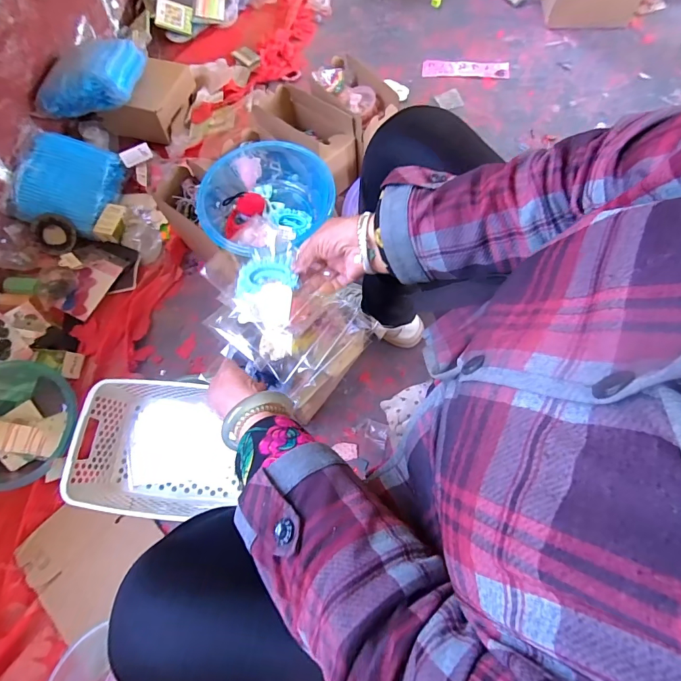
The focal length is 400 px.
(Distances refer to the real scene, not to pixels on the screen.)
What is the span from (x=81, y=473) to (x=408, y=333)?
60.5 cm

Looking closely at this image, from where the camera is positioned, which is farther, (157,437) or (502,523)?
(157,437)

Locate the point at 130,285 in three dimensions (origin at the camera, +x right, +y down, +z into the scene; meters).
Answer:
(-0.484, -0.131, 0.918)

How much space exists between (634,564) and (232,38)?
155.6 cm

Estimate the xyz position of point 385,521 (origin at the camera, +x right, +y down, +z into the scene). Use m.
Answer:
(0.033, 0.133, 0.310)

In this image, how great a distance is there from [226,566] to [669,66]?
1.568m

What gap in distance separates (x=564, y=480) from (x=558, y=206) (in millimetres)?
243

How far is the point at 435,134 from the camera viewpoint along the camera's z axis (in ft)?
1.494

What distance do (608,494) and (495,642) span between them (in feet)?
0.313

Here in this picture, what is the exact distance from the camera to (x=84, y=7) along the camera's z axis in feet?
3.375

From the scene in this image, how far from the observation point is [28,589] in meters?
0.716

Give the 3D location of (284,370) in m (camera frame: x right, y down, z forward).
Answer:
(-0.080, 0.041, 0.579)

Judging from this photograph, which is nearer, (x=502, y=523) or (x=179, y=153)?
(x=502, y=523)

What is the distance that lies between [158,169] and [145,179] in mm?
42

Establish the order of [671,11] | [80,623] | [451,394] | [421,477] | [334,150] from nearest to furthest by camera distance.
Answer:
[451,394] → [421,477] → [80,623] → [334,150] → [671,11]

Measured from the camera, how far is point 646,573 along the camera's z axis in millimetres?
140

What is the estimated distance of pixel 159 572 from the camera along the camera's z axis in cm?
34.2

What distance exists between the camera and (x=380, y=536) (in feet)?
0.969

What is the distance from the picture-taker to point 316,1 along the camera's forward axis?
4.110 feet

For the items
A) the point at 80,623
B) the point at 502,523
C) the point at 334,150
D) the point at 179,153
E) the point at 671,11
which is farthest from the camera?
the point at 671,11

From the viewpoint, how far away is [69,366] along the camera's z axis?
82.0 cm

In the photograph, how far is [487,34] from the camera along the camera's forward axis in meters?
1.151

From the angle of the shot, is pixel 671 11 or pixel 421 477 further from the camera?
pixel 671 11
